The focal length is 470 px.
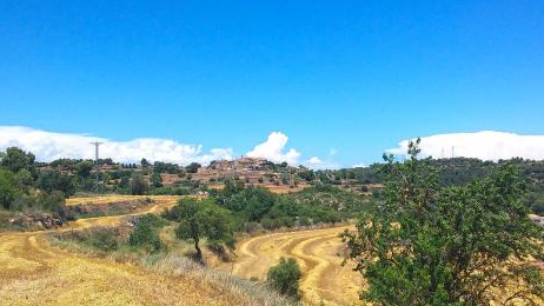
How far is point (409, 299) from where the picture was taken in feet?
51.5

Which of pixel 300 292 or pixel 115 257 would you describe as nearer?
pixel 115 257

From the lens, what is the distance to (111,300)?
12.7m

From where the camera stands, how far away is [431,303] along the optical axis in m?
15.6

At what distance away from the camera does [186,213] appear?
2009 inches

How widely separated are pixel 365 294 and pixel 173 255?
11867 mm

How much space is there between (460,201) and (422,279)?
133 inches

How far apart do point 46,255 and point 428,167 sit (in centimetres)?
1916

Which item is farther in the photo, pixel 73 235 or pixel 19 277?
pixel 73 235

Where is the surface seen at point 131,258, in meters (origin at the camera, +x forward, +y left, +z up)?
(23.81, 7.13, -5.35)

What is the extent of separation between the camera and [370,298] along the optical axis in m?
16.6

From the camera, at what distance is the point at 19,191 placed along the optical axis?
54.9m

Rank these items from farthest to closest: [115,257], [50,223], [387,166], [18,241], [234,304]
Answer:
[50,223], [18,241], [115,257], [387,166], [234,304]

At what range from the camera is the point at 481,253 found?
17.1 m

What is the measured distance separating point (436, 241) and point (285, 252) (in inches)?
1768

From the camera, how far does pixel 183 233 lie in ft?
168

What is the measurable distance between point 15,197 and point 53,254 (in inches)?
1330

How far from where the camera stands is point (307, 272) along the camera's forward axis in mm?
48271

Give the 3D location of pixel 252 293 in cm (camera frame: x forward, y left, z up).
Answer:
(1776, 73, -533)

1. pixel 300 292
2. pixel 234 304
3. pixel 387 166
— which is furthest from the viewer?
pixel 300 292

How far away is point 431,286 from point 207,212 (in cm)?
3808

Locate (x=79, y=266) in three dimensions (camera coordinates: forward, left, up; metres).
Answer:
(19.02, 7.79, -4.60)

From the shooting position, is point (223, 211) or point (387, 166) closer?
point (387, 166)
